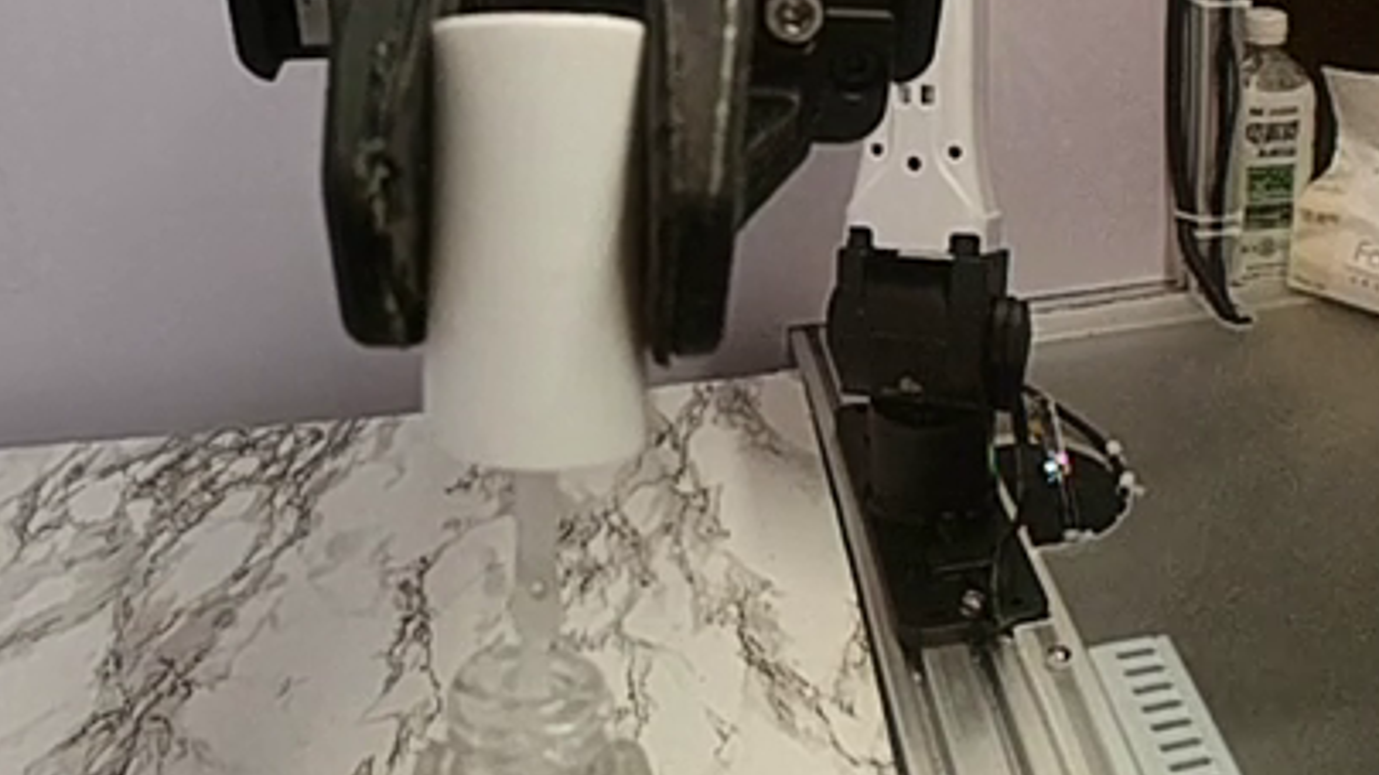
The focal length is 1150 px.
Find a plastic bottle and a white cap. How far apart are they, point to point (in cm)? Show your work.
Plastic bottle: at (1278, 117), depth ~ 63.7 cm
White cap: at (537, 356), depth ~ 7.7 cm
Difference in the image plane ~ 50.2 cm
Depth difference = 63.7 - 7.7 = 56.0 cm
Total distance = sqrt(difference in the image plane**2 + depth difference**2) = sqrt(50.2**2 + 56.0**2) = 75.2 cm
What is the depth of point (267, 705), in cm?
49.1
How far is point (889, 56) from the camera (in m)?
0.148
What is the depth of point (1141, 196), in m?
0.695
